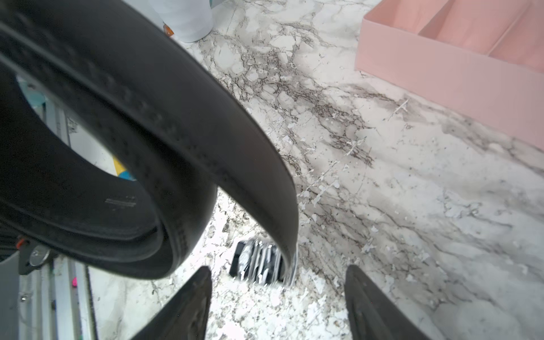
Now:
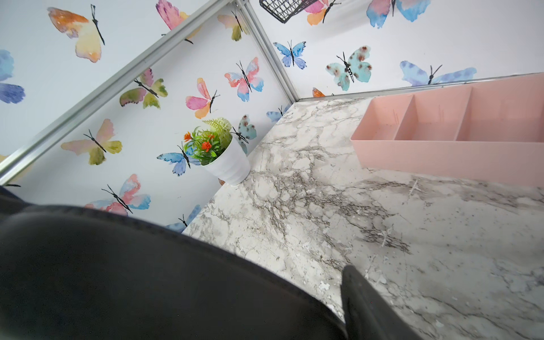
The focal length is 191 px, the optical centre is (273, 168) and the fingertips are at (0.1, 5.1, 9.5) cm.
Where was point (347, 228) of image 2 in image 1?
[316, 129]
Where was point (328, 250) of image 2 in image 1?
[288, 145]
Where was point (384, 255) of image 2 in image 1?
[346, 164]
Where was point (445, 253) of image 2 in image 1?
[405, 174]
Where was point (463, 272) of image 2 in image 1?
[413, 193]
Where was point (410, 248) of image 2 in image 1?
[373, 163]
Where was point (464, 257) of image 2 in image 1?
[420, 182]
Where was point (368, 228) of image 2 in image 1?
[339, 134]
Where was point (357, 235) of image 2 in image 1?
[325, 138]
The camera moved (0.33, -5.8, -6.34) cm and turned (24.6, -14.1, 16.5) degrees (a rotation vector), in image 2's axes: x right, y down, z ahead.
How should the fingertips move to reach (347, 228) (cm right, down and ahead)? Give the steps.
Match in image 1: (316, 129)
Lens distortion: small, but non-square pixels can throw off triangulation
Depth by eye ≈ 32.4 cm
Right of the camera ≈ 12.6 cm
Down from the camera ≈ 9.5 cm
Offset = (right, down, depth) - fingertips = (12.6, 9.5, 32.4) - (0.1, 5.1, 9.5) = (12.5, 4.4, 22.9) cm
Between the fingers? no
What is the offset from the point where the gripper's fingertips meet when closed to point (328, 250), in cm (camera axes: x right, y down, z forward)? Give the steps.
Match in image 1: (288, 145)
Lens distortion: small, but non-square pixels can throw off triangulation
Depth by eye ≈ 31.9 cm
Right of the camera ≈ 9.3 cm
Down from the camera ≈ 12.7 cm
Offset = (right, down, depth) - fingertips = (9.3, 12.7, 31.9) - (0.1, 5.1, 9.5) = (9.2, 7.6, 22.4) cm
Between the fingers? no
